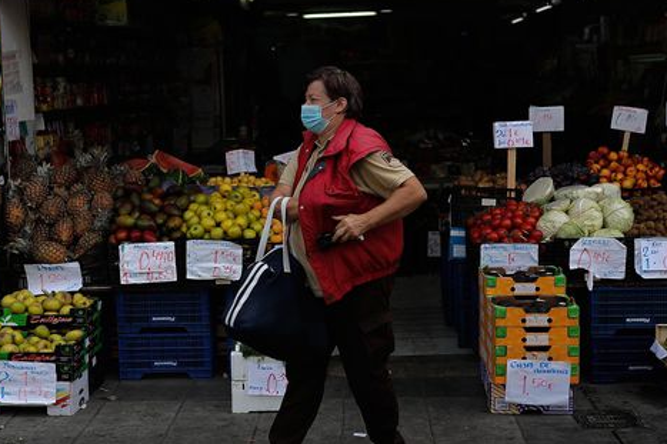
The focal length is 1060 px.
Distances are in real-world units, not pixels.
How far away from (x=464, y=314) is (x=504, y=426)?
65.7 inches

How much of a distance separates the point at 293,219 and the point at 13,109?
342cm

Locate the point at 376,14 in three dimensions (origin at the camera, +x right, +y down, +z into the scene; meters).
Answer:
(0.64, -3.08, 15.63)

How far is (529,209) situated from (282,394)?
2.21 m

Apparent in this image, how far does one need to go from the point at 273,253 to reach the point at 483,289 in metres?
2.05

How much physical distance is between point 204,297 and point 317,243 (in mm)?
2313

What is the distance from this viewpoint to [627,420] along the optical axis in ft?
20.9

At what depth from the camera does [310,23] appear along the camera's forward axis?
624 inches

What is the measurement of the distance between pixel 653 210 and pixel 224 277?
3047 mm

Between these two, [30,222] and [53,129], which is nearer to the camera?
[30,222]

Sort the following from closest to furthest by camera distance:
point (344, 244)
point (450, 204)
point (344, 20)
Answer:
point (344, 244), point (450, 204), point (344, 20)

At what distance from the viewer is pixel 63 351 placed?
21.8 feet

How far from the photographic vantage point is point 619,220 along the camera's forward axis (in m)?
7.27

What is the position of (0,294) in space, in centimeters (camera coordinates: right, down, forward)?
(-229, 50, 735)

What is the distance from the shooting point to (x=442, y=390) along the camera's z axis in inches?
279

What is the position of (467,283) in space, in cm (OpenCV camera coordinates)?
(100, 46, 788)

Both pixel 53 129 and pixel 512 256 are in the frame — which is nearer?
pixel 512 256

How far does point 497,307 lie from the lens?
6.33 metres

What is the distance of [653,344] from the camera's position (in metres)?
6.93

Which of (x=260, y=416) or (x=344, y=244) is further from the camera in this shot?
(x=260, y=416)

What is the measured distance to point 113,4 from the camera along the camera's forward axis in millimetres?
10041

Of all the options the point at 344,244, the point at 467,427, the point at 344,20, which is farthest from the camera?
the point at 344,20

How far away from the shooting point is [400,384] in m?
7.26
